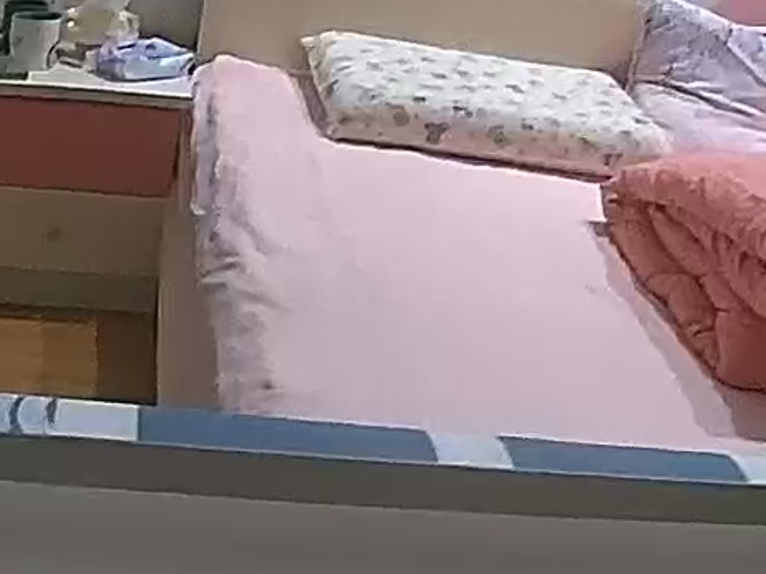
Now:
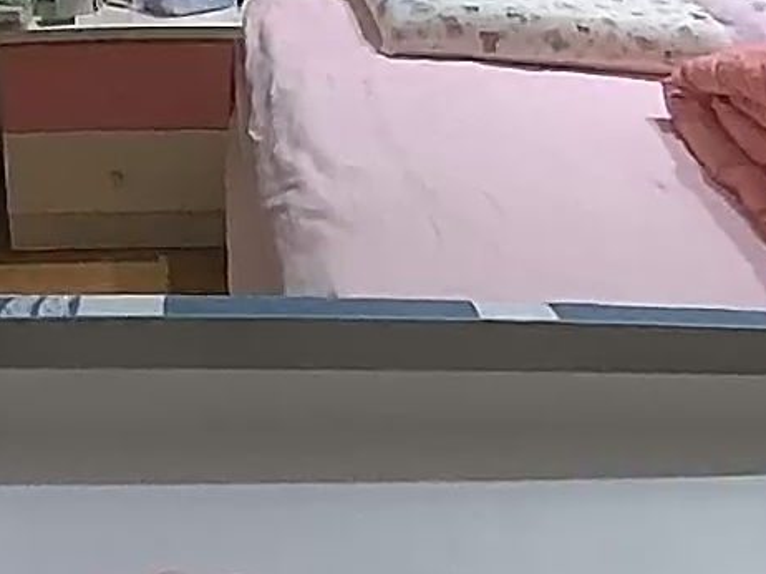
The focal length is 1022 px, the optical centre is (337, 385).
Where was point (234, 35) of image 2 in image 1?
[183, 105]
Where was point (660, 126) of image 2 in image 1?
[595, 230]
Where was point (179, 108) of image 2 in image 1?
[121, 173]
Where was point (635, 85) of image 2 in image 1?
[574, 186]
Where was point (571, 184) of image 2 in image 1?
[504, 283]
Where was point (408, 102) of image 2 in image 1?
[350, 187]
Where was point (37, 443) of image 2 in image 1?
[24, 553]
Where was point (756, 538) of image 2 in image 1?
out of view
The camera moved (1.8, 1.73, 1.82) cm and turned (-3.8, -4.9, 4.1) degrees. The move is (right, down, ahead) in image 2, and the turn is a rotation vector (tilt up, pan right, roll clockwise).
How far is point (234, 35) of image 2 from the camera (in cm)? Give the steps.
Same point in image 1: (183, 105)
Lens distortion: too large to triangulate
Depth ~ 172.8 cm
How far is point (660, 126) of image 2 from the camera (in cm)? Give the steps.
Same point in image 1: (595, 230)
Lens distortion: too large to triangulate
Depth ~ 149.0 cm
